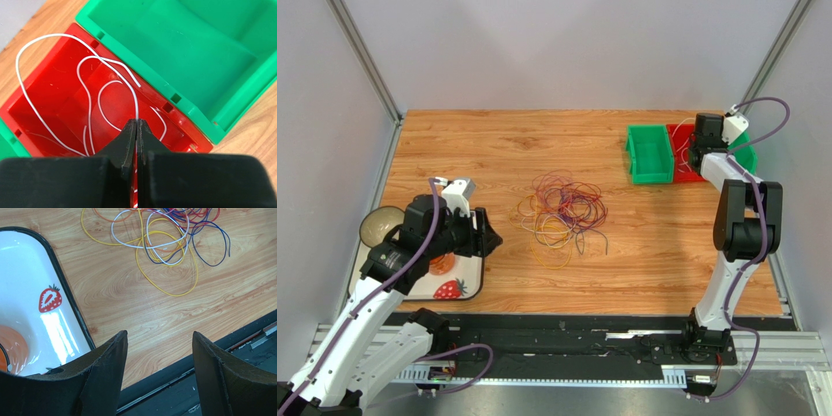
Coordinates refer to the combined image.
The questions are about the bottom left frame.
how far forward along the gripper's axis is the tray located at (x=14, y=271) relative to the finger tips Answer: Estimated 133mm.
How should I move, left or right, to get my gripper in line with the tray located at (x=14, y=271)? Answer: Hmm, left.
